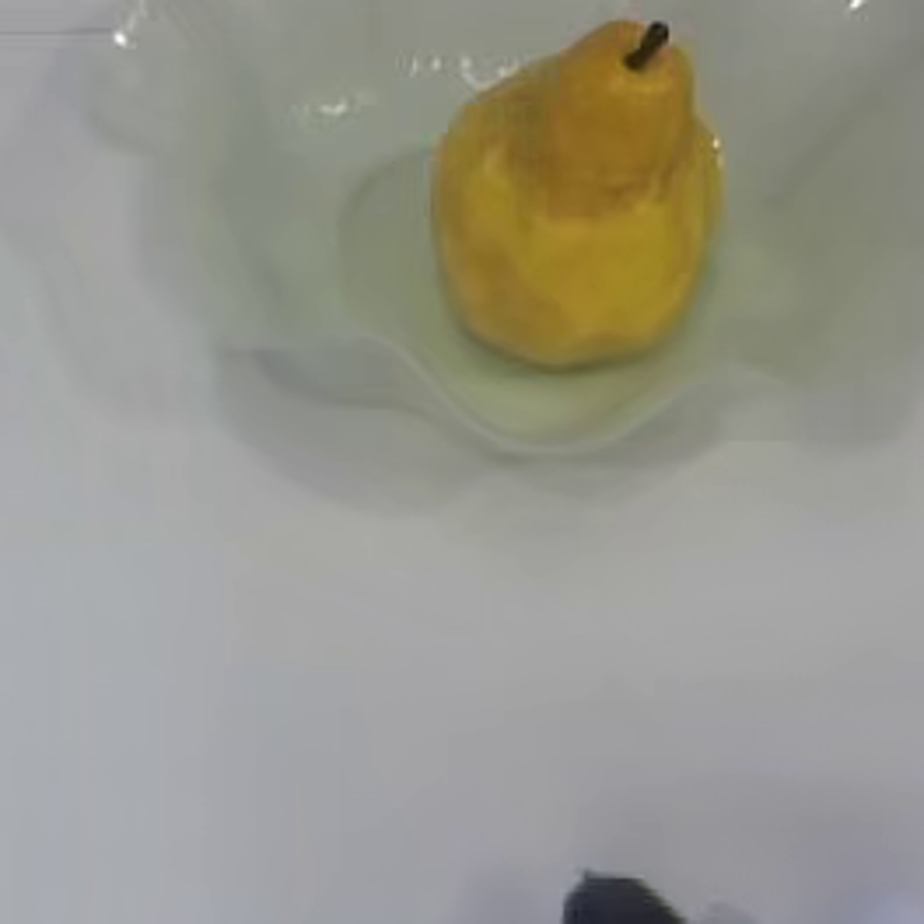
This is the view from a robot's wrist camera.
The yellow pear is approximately 6.8 cm in width.
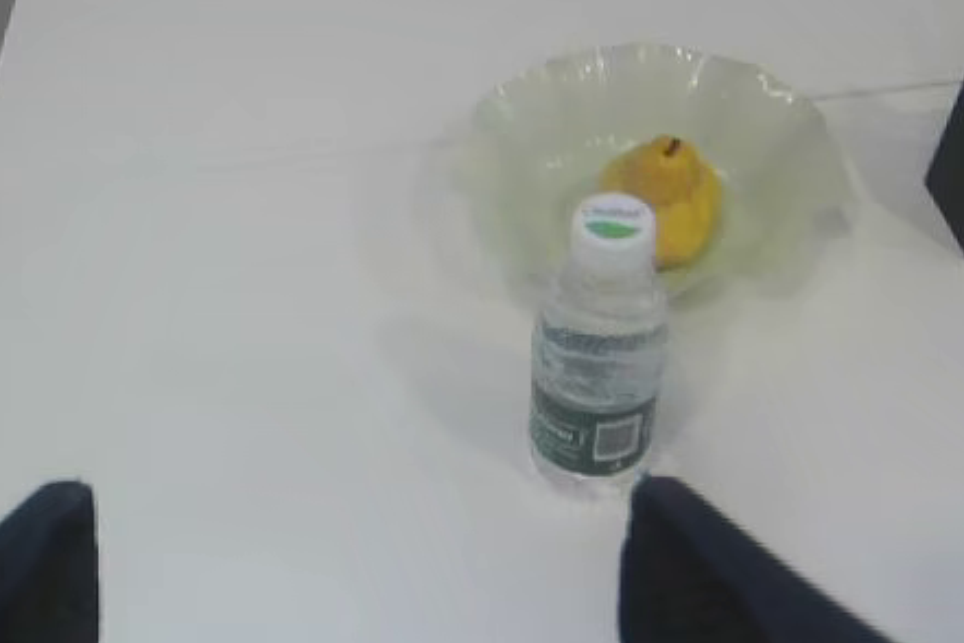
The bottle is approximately 5.5 cm in width.
